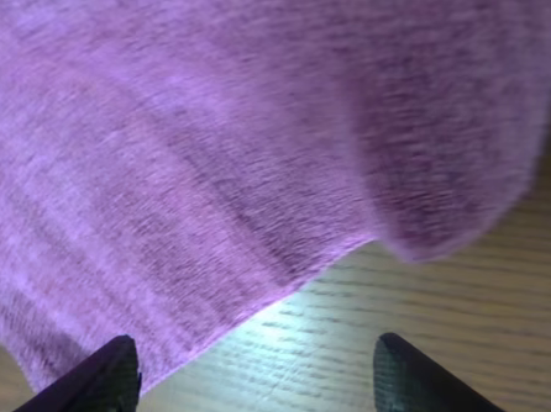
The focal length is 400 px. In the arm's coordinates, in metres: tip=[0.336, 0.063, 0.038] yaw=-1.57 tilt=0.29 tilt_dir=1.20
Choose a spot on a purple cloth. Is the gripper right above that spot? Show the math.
Purple cloth: at (137, 153)
Spot straight below the gripper: (289, 275)
Error right in the picture ≈ -0.055 m
Error up in the picture ≈ 0.040 m
Picture right, in the arm's axes = (cos(yaw), sin(yaw)) = (cos(-1.57), sin(-1.57)) = (0.001, -1.000)
Picture up, in the arm's axes = (-sin(yaw), cos(yaw)) = (1.000, 0.001)
Move = error right * picture right + error up * picture up = -0.055 * (0.001, -1.000) + 0.040 * (1.000, 0.001) = (0.040, 0.055) m
Target = tip + move = (0.336, 0.063) + (0.040, 0.055) = (0.376, 0.118) m
Distance to move = sqrt(0.040^2 + 0.055^2) = 0.068 m
Lined up (within 0.02 m)? 0.068 >= 0.02, so no
